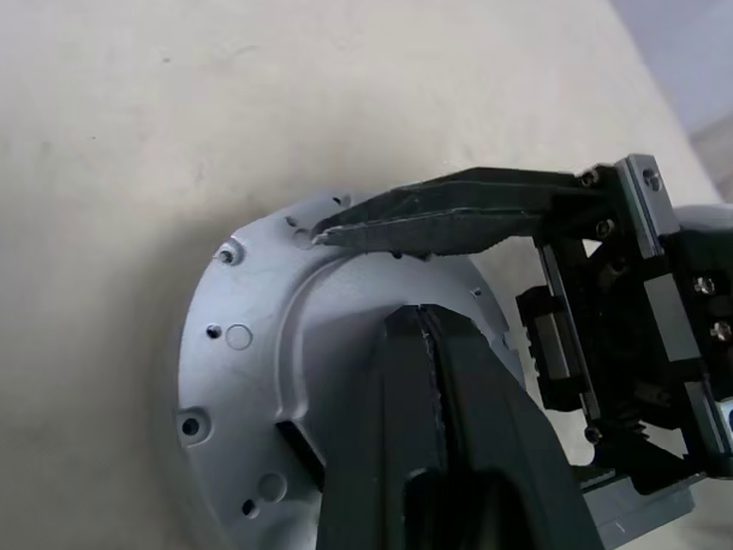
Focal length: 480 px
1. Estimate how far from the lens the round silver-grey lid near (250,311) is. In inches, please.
Approximately 3.9 in.
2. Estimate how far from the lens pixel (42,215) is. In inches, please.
Approximately 4.2 in.
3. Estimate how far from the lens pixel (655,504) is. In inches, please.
Approximately 4.2 in.
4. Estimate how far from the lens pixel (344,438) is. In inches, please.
Approximately 2.5 in.
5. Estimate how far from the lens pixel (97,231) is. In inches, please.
Approximately 4.4 in.
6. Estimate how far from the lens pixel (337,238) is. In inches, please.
Approximately 4.2 in.
